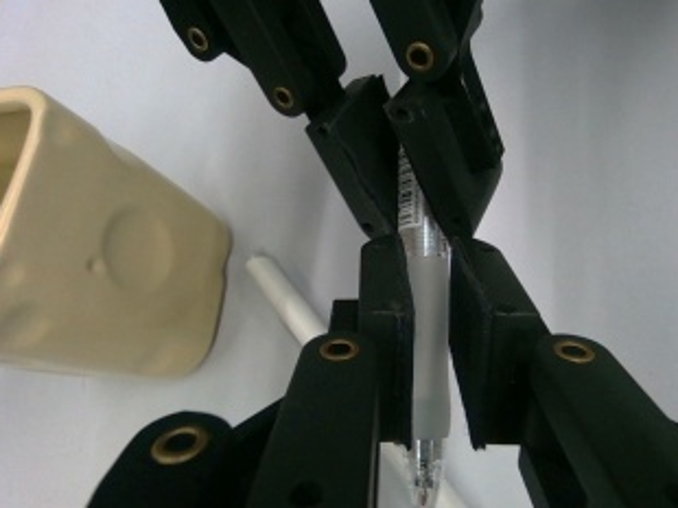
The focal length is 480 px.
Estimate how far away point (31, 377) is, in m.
0.247
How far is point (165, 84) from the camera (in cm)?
29.8
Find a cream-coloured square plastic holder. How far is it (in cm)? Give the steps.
Location: (90, 296)
Edges: (66, 371), (78, 117)
Size in pixels = sqrt((78 - 66)^2 + (371 - 117)^2) = 254 px
Physical size ≈ 8.6 cm
Depth = focal length * physical size / size in pixels = 480 * 8.6 / 254 = 16.3 cm
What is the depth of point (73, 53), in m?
0.336
